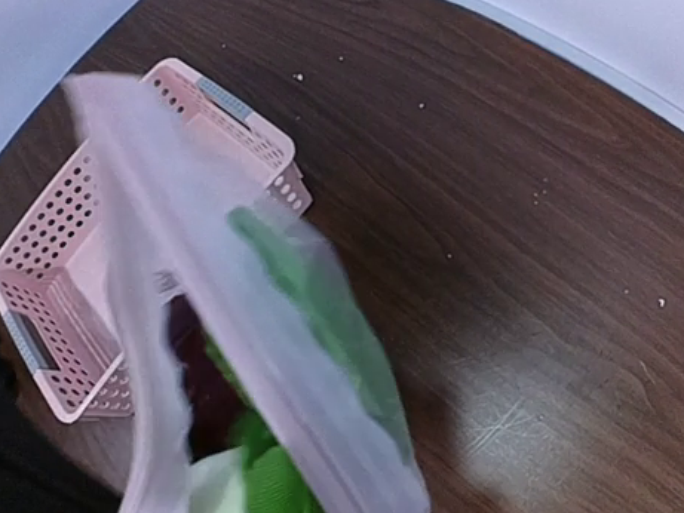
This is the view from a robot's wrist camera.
Euclidean the surface at (413,30)–the surface at (555,291): 31 centimeters
the surface at (272,187) distance from viewpoint: 38 centimeters
the surface at (413,30) vs the surface at (637,239) closest: The surface at (637,239)
the surface at (496,463) distance from viewpoint: 34 centimeters
the surface at (555,291) distance from viewpoint: 37 centimeters
3D distance between the surface at (272,187) and the surface at (416,433): 22 centimeters
distance from camera to the surface at (416,433): 36 centimeters
